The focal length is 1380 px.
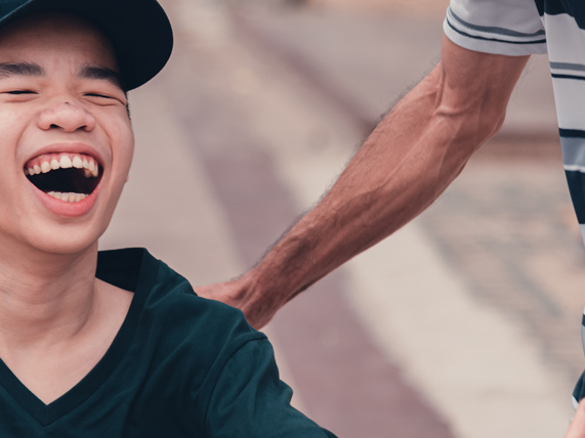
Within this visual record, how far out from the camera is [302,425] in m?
2.02

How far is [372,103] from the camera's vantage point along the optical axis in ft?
29.9

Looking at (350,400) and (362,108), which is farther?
(362,108)

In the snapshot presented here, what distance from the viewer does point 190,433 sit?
7.11 feet

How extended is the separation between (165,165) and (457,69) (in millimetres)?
5816

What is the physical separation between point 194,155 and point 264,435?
683 centimetres

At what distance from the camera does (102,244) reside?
6.78 meters

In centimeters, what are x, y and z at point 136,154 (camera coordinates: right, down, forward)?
(-96, -40, 849)

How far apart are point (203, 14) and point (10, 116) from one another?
467 inches

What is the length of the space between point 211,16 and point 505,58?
11.2 meters

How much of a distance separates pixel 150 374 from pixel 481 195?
6056 millimetres

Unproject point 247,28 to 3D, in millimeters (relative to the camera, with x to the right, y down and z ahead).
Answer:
(-413, -1751, 12616)

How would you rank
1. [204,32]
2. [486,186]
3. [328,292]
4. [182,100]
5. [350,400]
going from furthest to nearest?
[204,32]
[182,100]
[486,186]
[328,292]
[350,400]

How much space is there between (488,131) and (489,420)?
7.93 ft

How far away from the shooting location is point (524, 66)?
278 cm

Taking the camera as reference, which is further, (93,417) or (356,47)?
(356,47)

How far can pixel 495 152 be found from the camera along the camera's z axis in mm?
8736

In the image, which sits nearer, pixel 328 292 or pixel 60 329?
pixel 60 329

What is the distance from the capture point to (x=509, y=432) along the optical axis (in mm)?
4962

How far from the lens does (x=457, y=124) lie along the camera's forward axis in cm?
280

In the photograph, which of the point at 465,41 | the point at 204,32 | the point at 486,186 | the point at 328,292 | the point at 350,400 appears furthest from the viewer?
the point at 204,32

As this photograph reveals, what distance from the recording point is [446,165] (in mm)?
2863

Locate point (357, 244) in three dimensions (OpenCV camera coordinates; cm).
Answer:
(13, 5, 290)
